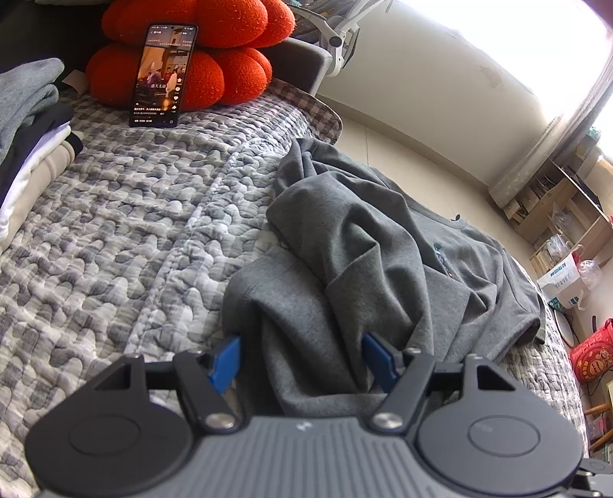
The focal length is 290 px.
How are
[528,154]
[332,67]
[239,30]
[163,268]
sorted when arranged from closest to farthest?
1. [163,268]
2. [239,30]
3. [332,67]
4. [528,154]

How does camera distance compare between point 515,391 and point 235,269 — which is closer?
point 515,391

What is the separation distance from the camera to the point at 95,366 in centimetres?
13.8

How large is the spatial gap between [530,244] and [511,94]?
4.167 ft

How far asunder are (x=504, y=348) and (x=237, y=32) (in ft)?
1.73

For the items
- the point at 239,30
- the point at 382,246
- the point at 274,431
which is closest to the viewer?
the point at 274,431

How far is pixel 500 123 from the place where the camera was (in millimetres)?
1676

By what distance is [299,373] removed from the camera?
0.15m

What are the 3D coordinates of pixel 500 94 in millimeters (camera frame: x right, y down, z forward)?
(1526, -1362, 1517)

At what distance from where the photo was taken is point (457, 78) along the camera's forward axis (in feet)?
5.10

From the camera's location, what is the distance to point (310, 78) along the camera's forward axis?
1.859 ft

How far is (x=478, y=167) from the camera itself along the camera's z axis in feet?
6.52

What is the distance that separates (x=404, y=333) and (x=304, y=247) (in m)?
0.09

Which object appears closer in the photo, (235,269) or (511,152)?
(235,269)

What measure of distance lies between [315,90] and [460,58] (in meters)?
1.77

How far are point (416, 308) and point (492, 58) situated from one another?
2.41 meters

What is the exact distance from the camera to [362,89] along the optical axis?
1.80 metres

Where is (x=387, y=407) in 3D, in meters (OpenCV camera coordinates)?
(0.022, 0.035, 0.066)

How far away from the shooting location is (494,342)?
22.2 cm

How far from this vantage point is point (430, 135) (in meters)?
1.93

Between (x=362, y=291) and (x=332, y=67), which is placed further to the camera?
(x=332, y=67)

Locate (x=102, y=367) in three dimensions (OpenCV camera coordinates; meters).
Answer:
(-0.125, 0.060, 0.139)

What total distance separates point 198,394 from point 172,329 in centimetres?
10.8
